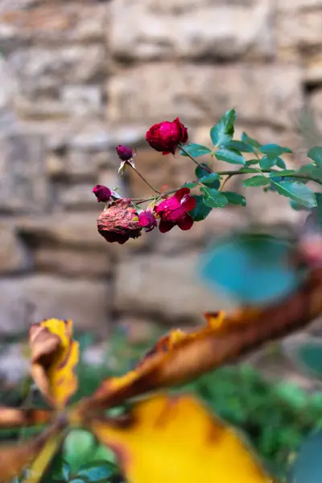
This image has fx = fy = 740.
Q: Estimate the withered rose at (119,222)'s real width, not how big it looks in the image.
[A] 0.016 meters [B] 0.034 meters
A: [B] 0.034 meters
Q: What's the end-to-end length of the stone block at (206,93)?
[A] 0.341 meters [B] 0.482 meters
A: [B] 0.482 meters
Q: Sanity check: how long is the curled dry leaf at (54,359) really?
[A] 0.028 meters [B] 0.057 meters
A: [B] 0.057 meters
